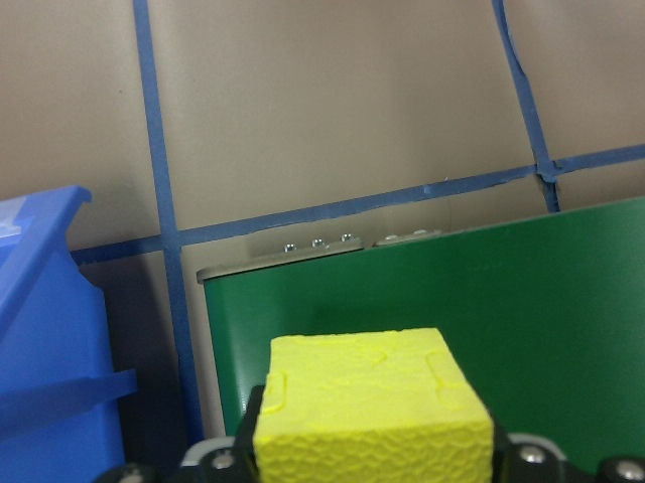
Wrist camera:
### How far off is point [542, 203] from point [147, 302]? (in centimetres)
27.3 centimetres

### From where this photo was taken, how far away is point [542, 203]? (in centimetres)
31.5 centimetres

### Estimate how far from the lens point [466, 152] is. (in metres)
0.323 metres

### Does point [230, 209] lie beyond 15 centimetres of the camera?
Yes

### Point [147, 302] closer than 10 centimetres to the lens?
No

